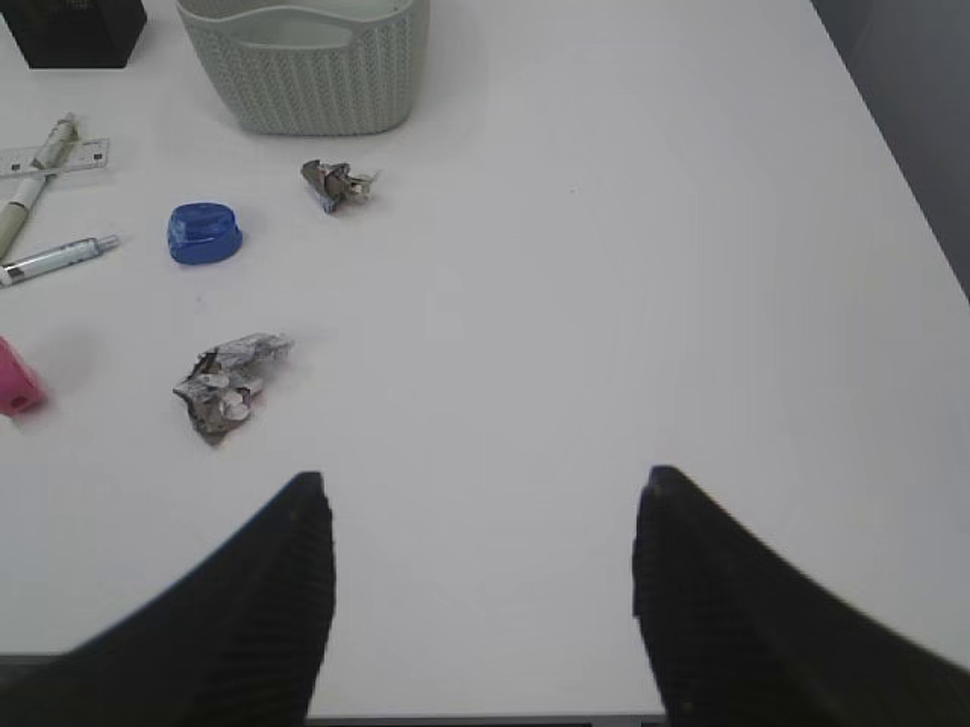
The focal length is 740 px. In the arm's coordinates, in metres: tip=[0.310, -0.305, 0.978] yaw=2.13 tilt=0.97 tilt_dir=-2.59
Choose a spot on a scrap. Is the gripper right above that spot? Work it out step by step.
Scrap: pixel (229, 388)
Spot straight below the gripper: (466, 672)
Offset right in the picture ≈ -0.120 m
Offset up in the picture ≈ 0.134 m
Picture right, in the arm's axes = (cos(yaw), sin(yaw)) = (cos(2.13), sin(2.13)) = (-0.531, 0.848)
Picture up, in the arm's axes = (-sin(yaw), cos(yaw)) = (-0.848, -0.531)
Move = offset right · picture right + offset up · picture up = -0.120 · (-0.531, 0.848) + 0.134 · (-0.848, -0.531) = (-0.050, -0.173) m
Target = tip + move = (0.310, -0.305) + (-0.050, -0.173) = (0.260, -0.478) m
Distance to move = √((-0.050)² + (-0.173)²) = 0.180 m
Lined up (within 0.02 m)? 0.180 ≥ 0.02, so no
